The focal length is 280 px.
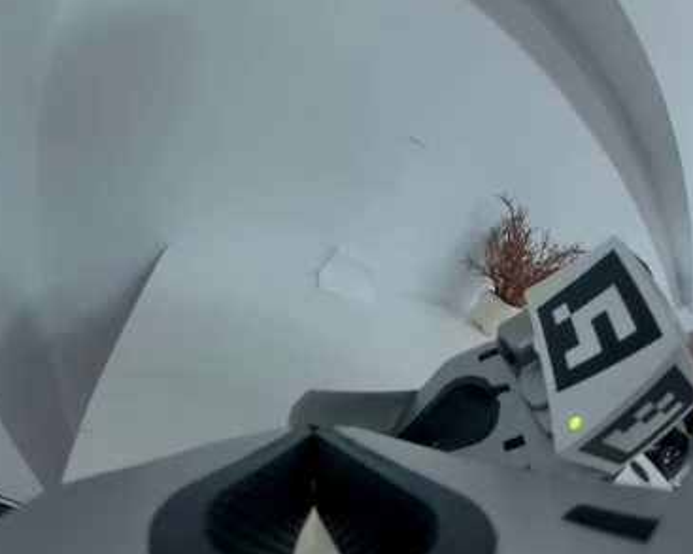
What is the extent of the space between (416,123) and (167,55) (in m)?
0.392

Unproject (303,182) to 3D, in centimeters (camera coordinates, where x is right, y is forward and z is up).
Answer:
(-6.7, 43.2, 14.9)

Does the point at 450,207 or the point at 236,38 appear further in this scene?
the point at 450,207

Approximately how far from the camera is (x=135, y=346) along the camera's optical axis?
0.670 ft

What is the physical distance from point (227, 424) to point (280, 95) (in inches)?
16.19

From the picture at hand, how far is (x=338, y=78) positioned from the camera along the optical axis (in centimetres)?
37.8

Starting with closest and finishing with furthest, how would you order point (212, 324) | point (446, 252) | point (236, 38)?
point (212, 324), point (236, 38), point (446, 252)

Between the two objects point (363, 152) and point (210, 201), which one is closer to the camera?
point (210, 201)

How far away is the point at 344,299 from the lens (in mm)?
465

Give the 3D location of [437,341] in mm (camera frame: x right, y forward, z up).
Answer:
(152, 460, -106)

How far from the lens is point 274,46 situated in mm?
328

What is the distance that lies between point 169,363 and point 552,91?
839mm

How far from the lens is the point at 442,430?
18.7 cm

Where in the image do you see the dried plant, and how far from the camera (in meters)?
[518, 258], 0.548 meters

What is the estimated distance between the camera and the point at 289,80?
35.7 cm

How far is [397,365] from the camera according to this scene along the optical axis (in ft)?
1.143

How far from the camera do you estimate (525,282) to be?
545 millimetres

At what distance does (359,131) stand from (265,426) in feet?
1.387
